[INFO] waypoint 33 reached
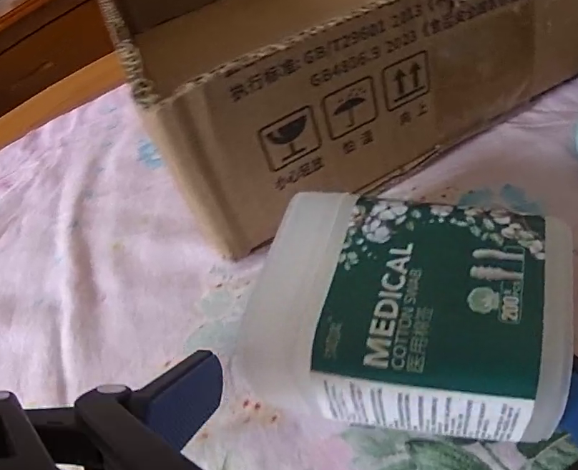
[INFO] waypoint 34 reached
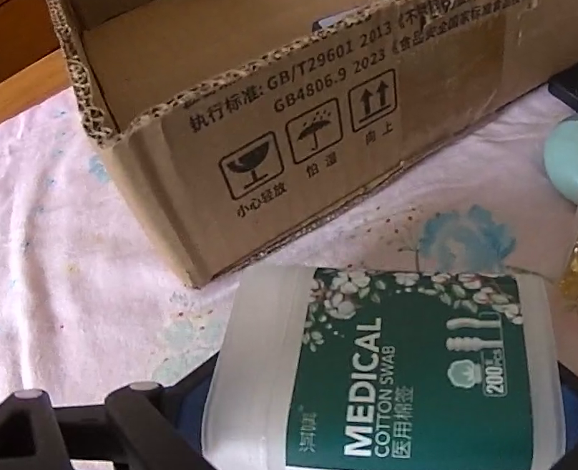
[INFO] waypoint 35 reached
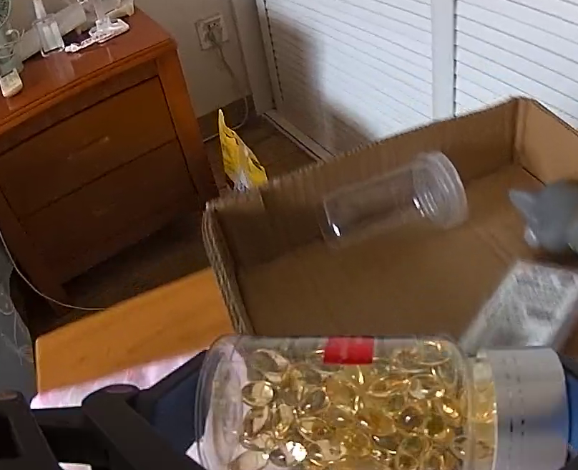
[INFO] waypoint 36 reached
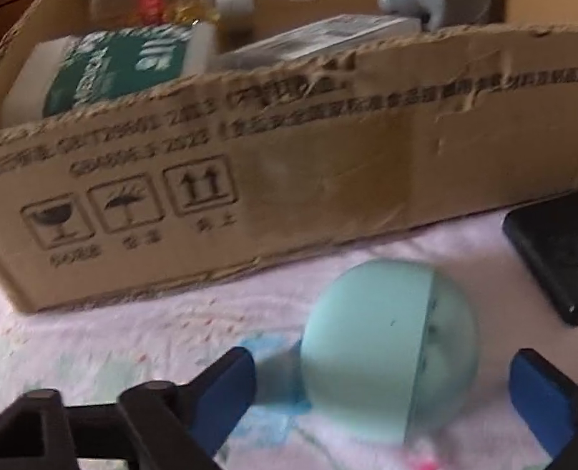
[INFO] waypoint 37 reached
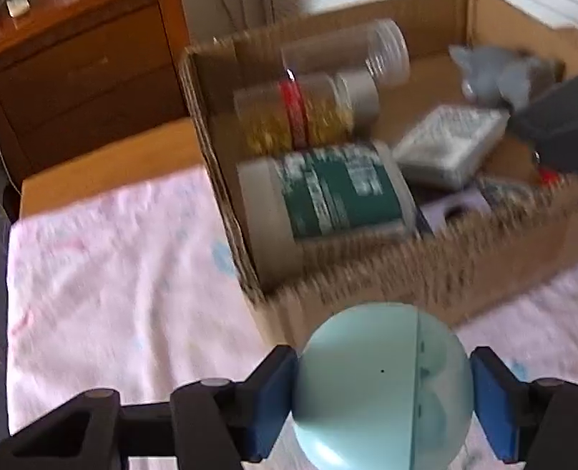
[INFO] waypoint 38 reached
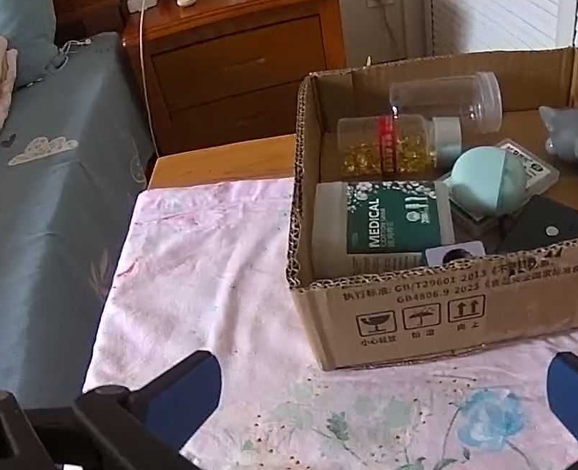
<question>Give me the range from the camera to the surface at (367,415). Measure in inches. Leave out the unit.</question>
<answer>11.0</answer>
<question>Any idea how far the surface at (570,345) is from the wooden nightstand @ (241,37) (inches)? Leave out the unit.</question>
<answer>38.1</answer>
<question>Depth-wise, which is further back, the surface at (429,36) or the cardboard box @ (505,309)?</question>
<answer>surface at (429,36)</answer>
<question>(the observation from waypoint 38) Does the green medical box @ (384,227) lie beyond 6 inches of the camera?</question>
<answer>yes</answer>
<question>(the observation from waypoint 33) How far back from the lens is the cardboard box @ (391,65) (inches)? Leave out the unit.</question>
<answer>6.9</answer>
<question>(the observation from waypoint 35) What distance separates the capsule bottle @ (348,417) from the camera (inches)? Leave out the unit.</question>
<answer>4.3</answer>
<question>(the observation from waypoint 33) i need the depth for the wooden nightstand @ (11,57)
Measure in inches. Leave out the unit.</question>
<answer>34.8</answer>
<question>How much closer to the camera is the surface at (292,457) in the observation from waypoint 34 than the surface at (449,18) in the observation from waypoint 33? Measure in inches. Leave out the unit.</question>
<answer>2.7</answer>
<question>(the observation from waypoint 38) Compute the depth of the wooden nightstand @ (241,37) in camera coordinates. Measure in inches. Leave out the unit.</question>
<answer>42.3</answer>
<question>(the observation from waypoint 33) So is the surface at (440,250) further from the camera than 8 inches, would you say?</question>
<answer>no</answer>
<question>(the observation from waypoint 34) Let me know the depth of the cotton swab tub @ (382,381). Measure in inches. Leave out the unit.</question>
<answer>4.4</answer>
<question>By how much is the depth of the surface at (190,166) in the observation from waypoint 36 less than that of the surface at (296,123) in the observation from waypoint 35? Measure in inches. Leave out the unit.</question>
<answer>51.9</answer>
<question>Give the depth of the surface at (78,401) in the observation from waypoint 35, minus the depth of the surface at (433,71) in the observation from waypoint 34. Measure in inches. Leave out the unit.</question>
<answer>5.7</answer>
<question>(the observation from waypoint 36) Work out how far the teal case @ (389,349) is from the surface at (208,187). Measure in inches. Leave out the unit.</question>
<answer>2.8</answer>
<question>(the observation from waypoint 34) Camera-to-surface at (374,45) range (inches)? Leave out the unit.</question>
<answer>6.3</answer>
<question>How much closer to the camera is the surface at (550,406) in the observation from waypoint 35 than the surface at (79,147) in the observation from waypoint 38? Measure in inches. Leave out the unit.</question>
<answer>27.2</answer>
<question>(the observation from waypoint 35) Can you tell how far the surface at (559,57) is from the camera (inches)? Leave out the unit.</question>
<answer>22.1</answer>
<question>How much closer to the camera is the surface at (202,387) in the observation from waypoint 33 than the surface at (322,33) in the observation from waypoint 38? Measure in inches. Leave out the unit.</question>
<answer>38.3</answer>
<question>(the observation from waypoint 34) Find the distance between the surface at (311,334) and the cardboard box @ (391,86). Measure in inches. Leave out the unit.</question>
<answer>3.8</answer>
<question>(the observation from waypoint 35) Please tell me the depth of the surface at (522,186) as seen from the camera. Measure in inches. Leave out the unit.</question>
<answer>14.8</answer>
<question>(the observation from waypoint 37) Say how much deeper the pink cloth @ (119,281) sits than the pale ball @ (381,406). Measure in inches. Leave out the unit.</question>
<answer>7.7</answer>
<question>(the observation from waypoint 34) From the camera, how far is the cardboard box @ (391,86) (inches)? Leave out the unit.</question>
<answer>7.0</answer>
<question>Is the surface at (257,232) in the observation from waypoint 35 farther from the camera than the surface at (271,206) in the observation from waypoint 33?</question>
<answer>yes</answer>
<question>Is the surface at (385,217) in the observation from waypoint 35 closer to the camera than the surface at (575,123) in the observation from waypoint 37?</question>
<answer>no</answer>
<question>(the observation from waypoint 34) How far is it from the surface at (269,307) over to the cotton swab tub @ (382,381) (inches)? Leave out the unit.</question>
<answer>1.4</answer>
